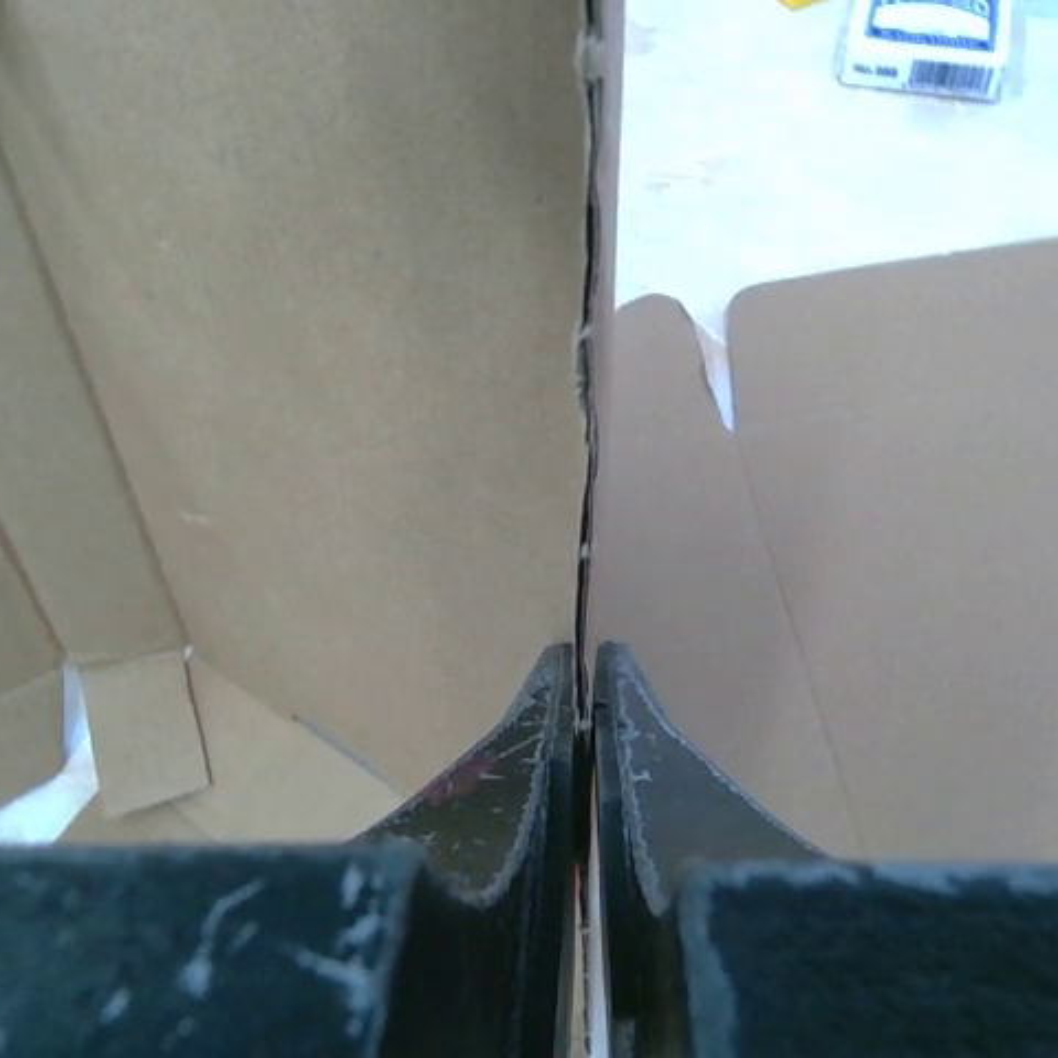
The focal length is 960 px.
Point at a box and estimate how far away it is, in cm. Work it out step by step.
Pixel: (924, 45)
Edge pixels: (838, 50), (1010, 50)
Apparent size = 1010 - 838 = 172 px
True size ≈ 7.0 cm
Distance from the camera = focal length · true size / apparent size = 960 · 7.0 / 172 = 39.1 cm
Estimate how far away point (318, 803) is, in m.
0.240
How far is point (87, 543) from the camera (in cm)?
22.8
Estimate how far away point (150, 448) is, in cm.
21.1
